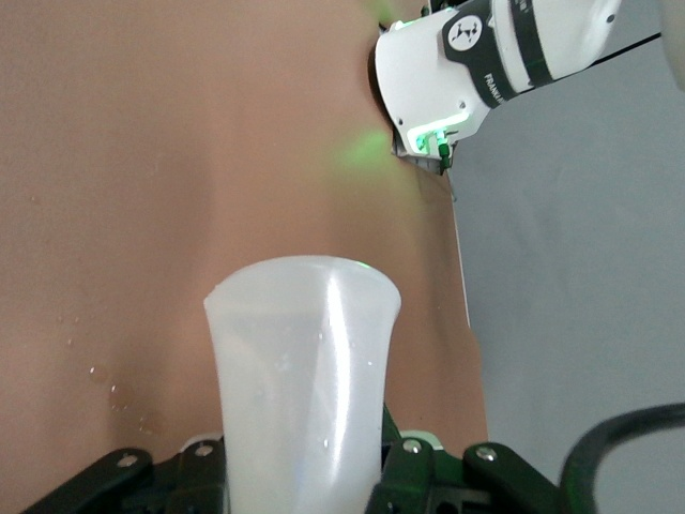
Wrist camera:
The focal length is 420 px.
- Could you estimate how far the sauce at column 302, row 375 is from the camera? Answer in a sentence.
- The sauce at column 302, row 375 sits about 11.5 cm away.
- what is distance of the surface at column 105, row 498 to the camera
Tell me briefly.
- Estimated at 9.7 cm.
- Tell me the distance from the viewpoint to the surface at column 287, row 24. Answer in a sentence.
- The surface at column 287, row 24 sits about 39.1 cm away.
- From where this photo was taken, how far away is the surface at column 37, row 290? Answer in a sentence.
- It's 20.0 cm away.
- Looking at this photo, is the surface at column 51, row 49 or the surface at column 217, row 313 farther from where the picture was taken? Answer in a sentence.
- The surface at column 51, row 49, it's more distant.
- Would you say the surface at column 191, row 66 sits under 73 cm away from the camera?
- yes
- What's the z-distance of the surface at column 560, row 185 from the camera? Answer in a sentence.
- That's 112.0 cm.
